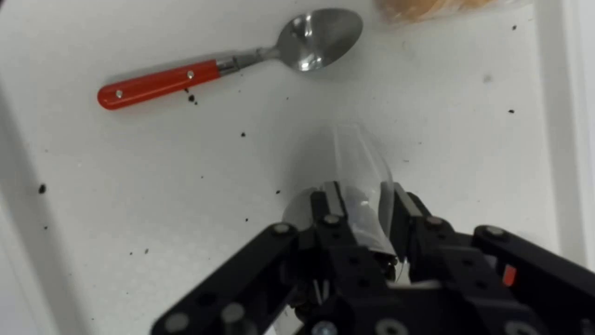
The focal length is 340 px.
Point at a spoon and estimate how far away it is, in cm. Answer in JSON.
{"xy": [228, 66], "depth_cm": 25.1}
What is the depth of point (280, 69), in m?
0.26
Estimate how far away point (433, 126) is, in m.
0.29
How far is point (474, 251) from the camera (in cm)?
10.4
